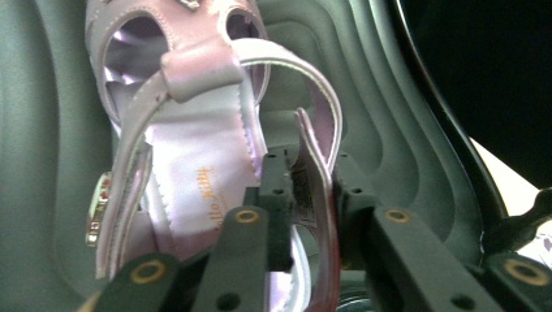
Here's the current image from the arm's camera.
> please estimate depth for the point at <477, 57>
0.702 m
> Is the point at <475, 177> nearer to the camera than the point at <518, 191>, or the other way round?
The point at <475, 177>
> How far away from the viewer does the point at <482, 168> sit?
0.171 m
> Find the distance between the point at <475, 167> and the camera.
0.173 m
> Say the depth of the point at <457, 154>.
0.180 m
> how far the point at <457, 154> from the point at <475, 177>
0.018 m
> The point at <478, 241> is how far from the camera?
0.167 m
